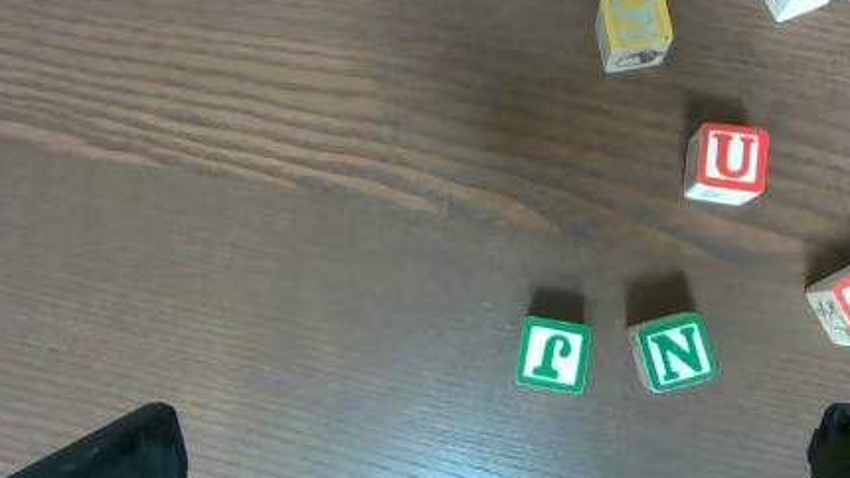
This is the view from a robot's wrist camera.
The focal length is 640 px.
What's the actual width across the green-edged cube near (554,354)?
About 31 millimeters, judging by the image.
Quick one: depth of the yellow-faced cube near (633,18)?
About 311 millimeters from the camera.
